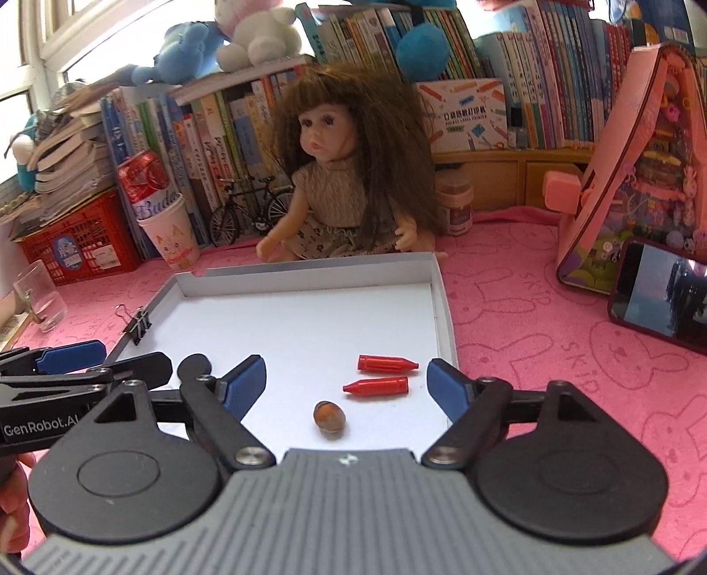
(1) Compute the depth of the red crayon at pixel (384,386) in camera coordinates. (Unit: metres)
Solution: 0.222 metres
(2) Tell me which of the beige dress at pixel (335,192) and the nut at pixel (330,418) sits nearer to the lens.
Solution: the nut
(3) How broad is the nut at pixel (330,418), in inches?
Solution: 0.8 inches
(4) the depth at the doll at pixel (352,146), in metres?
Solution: 0.321 metres
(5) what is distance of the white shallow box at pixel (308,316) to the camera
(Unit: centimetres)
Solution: 31.1 centimetres
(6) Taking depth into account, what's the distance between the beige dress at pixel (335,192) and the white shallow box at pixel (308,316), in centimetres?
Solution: 14.5 centimetres
